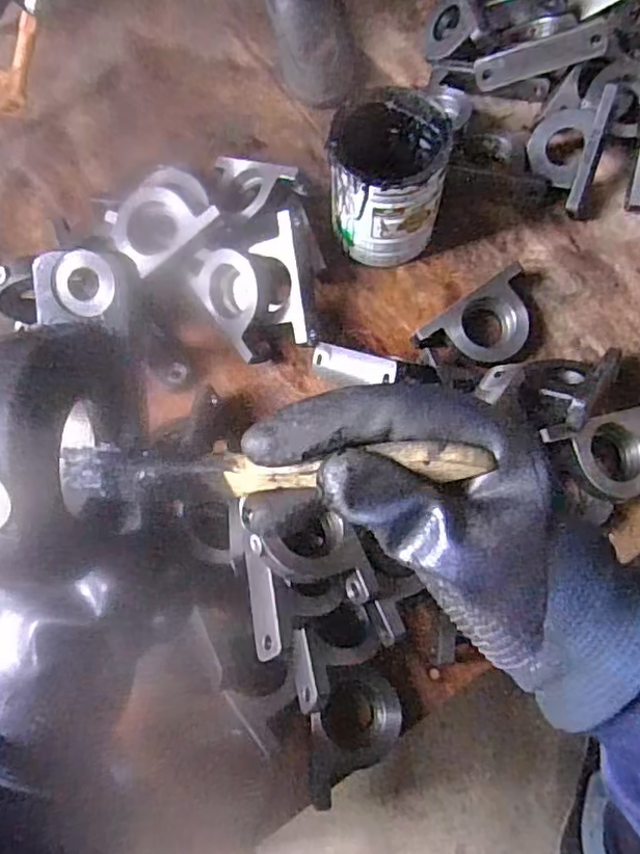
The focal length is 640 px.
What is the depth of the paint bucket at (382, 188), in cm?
73.0
